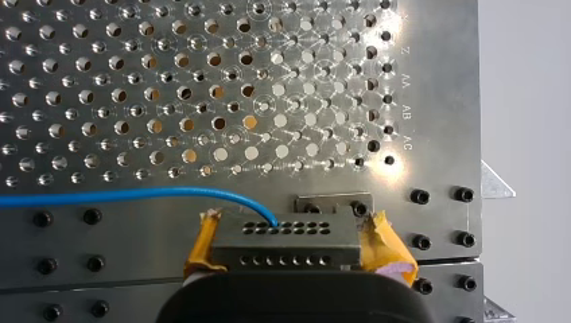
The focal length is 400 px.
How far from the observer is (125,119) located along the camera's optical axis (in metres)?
0.255

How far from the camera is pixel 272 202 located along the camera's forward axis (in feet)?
0.869

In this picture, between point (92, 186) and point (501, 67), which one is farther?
point (501, 67)

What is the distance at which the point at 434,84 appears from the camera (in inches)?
10.47

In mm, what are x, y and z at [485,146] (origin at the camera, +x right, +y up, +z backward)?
(142, 19, -292)

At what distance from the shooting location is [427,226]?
273mm

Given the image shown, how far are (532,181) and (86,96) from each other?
0.313 meters

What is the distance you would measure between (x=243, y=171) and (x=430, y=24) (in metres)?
0.154

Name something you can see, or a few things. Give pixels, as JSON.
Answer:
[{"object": "connector", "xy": [283, 237]}]

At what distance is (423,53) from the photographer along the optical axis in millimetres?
264

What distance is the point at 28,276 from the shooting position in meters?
0.258

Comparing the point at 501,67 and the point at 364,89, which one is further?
the point at 501,67

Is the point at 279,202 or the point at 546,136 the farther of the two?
the point at 546,136

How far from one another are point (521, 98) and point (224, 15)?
216 millimetres

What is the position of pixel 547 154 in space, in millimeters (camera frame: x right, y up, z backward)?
(191, 14, -299)

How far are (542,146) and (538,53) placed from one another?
6.7 cm

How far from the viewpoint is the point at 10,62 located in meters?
0.249

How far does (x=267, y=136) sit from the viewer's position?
0.858 feet
